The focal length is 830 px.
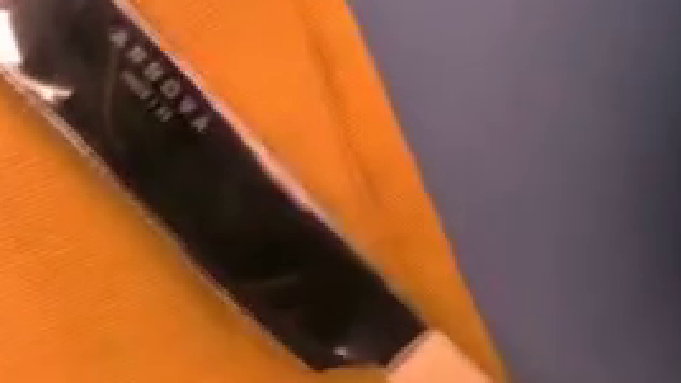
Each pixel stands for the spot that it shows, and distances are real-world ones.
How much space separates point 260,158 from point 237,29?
16 mm

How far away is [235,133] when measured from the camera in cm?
10.3

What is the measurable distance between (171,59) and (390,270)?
0.129 ft

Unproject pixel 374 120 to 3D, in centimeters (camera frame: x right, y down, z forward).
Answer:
(0.5, -0.9, 11.1)

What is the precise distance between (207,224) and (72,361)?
0.084 ft

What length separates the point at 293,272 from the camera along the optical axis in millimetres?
106

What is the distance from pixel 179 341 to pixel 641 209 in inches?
2.80

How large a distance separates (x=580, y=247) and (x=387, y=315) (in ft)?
0.111

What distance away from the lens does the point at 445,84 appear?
11.3 centimetres

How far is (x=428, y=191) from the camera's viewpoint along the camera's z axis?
0.377 ft

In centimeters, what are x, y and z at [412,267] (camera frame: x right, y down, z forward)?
(1.0, 1.1, 11.5)

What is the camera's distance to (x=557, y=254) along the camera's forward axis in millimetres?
122

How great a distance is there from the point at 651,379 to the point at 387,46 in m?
0.070

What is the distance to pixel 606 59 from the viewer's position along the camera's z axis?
0.118 meters

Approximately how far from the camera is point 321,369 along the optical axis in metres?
0.109

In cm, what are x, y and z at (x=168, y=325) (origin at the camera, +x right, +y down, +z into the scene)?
(-2.2, 1.8, 10.8)

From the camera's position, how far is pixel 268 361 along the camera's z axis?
11.1 cm

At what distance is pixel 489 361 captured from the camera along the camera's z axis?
122mm
